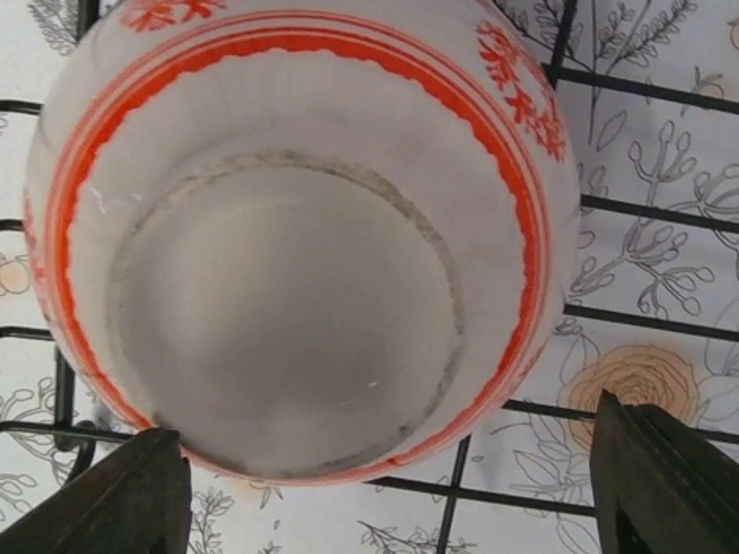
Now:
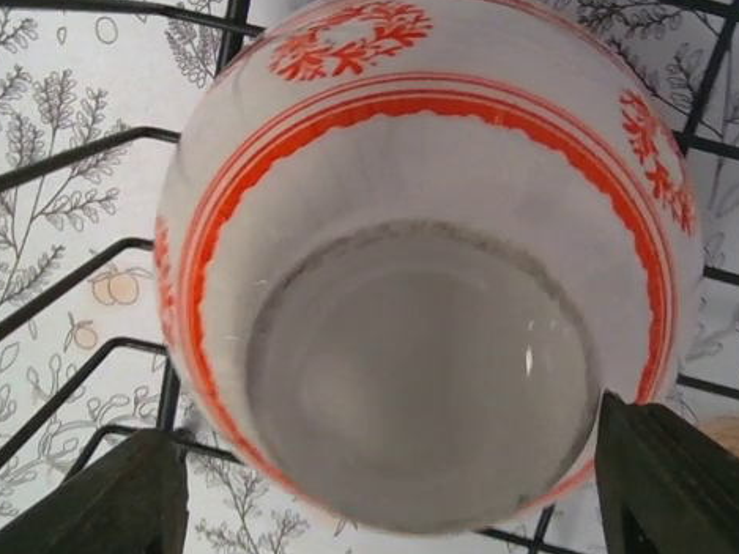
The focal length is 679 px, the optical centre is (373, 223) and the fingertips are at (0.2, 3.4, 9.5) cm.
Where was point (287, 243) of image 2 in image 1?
[142, 190]
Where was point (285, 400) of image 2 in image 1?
[153, 347]
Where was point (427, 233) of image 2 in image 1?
[274, 163]
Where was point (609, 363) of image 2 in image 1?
[481, 288]
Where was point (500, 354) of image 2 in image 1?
[362, 282]
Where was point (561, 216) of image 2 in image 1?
[418, 142]
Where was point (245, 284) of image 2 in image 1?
[105, 239]
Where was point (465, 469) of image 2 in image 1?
[343, 405]
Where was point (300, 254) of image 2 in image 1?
[153, 197]
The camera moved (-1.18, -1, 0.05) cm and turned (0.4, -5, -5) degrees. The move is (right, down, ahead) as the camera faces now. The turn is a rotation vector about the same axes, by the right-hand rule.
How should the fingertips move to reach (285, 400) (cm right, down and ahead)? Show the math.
In image 1: (153, 347)
Lens distortion: small
Corrected for the turn = (153, 347) rotated by (-0.4, 5, 5) degrees = (207, 332)
Disparity in x = 207 - 285 = -78 px
Pixels from centre = 207 - 373 = -166 px
Depth = (focal length × move right - pixels from centre × move ahead) / disparity = (679 × (-1.18) - (-166) × 0.05) / (-78) = (-801.22 - (-8.3)) / (-78) = -792.92 / (-78) = 10.2 cm
Right of the camera = (x - centre x) × depth / focal length = (285 - 373) × 10.2 / 679 = -1.3 cm
Down from the camera = (y - centre y) × depth / focal length = (400 - 223) × 10.2 / 679 = 2.7 cm
Offset = (right, down, depth) - fingertips = (-1.3, 2.7, 10.2) - (0.2, 3.4, 9.5) = (-1.5, -0.7, 0.7) cm
Is that point where the fingertips would close? maybe
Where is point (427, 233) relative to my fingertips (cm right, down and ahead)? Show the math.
In image 1: (274, 163)
Lens distortion: small
Corrected for the turn = (274, 163) rotated by (-0.4, 5, 5) degrees = (339, 163)
Disparity in x = 339 - 427 = -88 px
Pixels from centre = 339 - 373 = -34 px
Depth = (focal length × move right - pixels from centre × move ahead) / disparity = (679 × (-1.18) - (-34) × 0.05) / (-88) = (-801.22 - (-1.7)) / (-88) = -799.52 / (-88) = 9.1 cm
Right of the camera = (x - centre x) × depth / focal length = (427 - 373) × 9.1 / 679 = 0.7 cm
Down from the camera = (y - centre y) × depth / focal length = (233 - 223) × 9.1 / 679 = 0.1 cm
Offset = (right, down, depth) - fingertips = (0.7, 0.1, 9.1) - (0.2, 3.4, 9.5) = (0.5, -3.3, -0.4) cm
Is that point where the fingertips would close? no
